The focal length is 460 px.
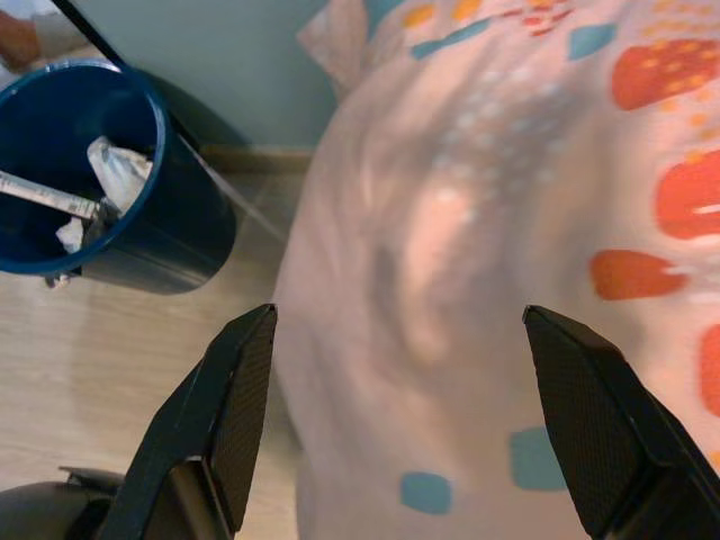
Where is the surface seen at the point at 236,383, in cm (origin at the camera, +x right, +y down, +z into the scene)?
(-2.2, 2.1, 8.1)

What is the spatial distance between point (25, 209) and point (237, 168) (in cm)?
31.6

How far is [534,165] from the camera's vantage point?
0.170m

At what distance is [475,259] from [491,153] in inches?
1.75

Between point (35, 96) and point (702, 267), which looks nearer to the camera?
point (702, 267)

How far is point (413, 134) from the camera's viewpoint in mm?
212

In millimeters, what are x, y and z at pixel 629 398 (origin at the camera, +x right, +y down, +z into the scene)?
(45, 22, 76)

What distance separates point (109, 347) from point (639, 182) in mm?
921

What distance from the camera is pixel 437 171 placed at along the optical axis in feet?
0.647

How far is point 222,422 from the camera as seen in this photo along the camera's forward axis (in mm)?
73

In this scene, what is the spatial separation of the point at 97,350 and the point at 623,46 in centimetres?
93.7

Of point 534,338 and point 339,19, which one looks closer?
point 534,338

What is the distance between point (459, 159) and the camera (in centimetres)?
19.3

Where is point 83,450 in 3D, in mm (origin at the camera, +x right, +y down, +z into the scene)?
(-475, 319, 786)

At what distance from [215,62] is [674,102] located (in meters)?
0.546

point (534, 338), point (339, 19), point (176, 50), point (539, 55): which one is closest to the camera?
point (534, 338)

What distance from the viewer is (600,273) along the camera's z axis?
0.449ft

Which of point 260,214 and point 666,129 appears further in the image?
point 260,214

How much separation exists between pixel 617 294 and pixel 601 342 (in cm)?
5.2

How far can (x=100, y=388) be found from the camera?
0.824 meters

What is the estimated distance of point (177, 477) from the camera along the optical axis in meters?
0.066

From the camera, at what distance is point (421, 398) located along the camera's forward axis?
0.179m

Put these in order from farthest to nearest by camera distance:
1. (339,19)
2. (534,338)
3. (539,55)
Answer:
(339,19) > (539,55) > (534,338)
